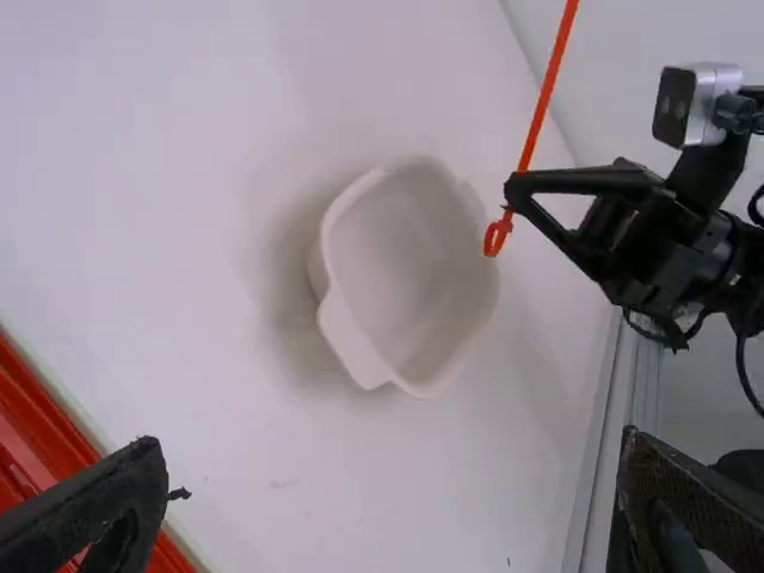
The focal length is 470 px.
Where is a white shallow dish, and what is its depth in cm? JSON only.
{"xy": [404, 281], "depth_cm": 37.3}
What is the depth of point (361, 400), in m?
0.306
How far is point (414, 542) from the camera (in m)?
0.307
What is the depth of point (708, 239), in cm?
24.9
